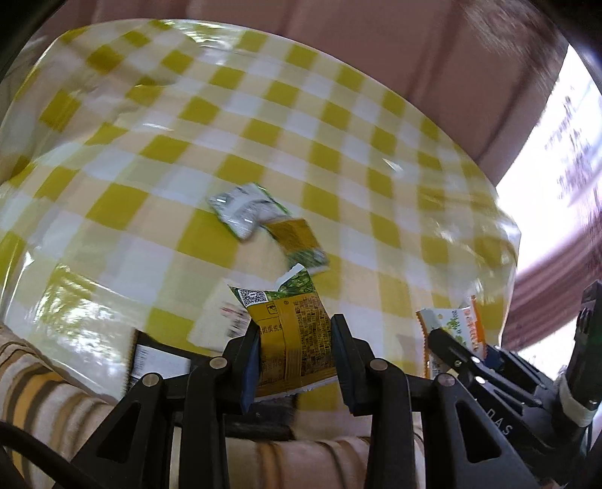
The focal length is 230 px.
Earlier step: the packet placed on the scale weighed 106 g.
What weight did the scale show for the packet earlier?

106 g

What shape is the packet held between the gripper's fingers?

It is roughly rectangular.

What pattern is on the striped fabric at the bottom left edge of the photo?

Stripes in brown, tan and cream

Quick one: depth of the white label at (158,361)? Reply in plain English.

Looks like 127 millimetres.

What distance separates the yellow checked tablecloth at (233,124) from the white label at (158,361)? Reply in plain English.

That's roughly 342 millimetres.

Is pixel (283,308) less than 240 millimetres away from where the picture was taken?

Yes

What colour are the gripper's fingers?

The gripper's fingers are black.

